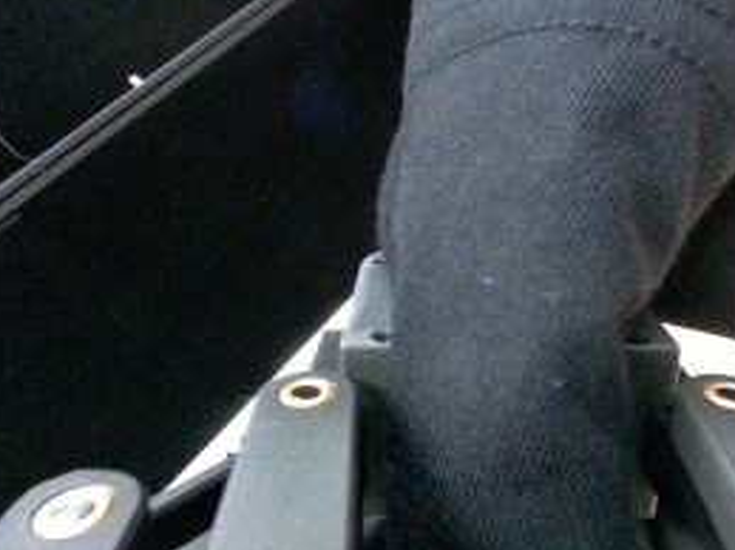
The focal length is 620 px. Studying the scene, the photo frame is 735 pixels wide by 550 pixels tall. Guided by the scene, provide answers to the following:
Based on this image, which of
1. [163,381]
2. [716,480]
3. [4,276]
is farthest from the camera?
[163,381]

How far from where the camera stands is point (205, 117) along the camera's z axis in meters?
1.134

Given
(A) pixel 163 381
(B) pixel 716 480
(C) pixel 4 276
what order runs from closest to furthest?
(B) pixel 716 480, (C) pixel 4 276, (A) pixel 163 381

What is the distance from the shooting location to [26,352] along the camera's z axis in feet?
3.515

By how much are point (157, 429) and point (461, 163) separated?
122.1 centimetres

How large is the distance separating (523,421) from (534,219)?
0.86 inches

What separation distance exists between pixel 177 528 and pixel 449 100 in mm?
60

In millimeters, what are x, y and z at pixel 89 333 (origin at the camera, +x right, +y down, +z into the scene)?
(-478, 101, 1110)

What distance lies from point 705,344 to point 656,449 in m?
0.329

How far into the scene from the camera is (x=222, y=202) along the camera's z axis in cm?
117.6

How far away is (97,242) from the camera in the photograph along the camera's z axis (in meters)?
1.089

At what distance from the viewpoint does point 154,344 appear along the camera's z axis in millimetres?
1164

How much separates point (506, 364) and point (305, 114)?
1.202 metres

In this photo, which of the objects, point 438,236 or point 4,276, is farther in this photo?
point 4,276

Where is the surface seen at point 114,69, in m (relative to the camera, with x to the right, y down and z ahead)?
(-0.420, -0.345, 1.064)

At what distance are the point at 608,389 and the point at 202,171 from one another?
1.146m

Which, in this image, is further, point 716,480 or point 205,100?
point 205,100

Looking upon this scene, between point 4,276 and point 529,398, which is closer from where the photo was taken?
point 529,398

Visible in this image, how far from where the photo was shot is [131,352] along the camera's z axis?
114.8 centimetres

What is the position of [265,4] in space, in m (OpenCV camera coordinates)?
(-0.185, -0.497, 1.142)

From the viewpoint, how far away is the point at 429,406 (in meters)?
0.070

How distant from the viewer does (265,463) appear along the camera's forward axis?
0.064 metres

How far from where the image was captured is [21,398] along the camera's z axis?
42.51 inches
